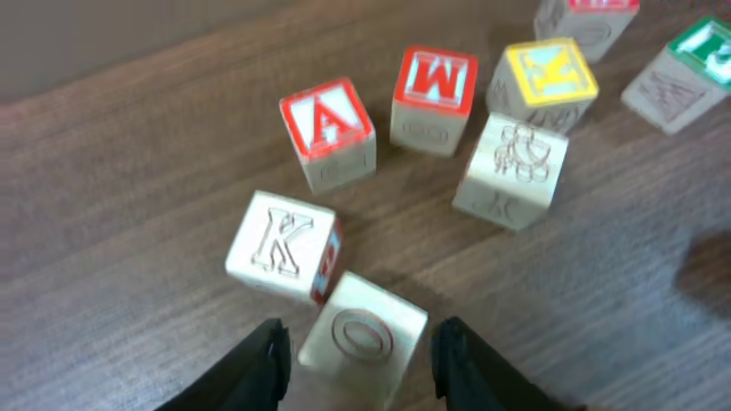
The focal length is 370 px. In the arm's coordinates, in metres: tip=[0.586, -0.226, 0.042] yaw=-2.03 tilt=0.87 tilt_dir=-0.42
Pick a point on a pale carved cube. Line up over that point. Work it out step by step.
Pale carved cube: at (513, 170)
Spot straight below the gripper: (365, 342)
Offset right in the image ≈ 0.053 m
Offset up in the image ≈ 0.061 m
Image right, in the arm's axes = (cos(yaw), sin(yaw)) = (cos(-2.03), sin(-2.03)) = (-0.443, -0.896)
Image up, in the arm's axes = (-sin(yaw), cos(yaw)) = (0.896, -0.443)
Move = offset right × image right + offset up × image up = 0.053 × (-0.443, -0.896) + 0.061 × (0.896, -0.443) = (0.031, -0.075) m
Target = tip + move = (0.586, -0.226) + (0.031, -0.075) = (0.617, -0.301) m
Distance to move = √(0.031² + (-0.075)²) = 0.081 m
Lined up to begin with (within 0.02 m)? 0.081 ≥ 0.02, so no
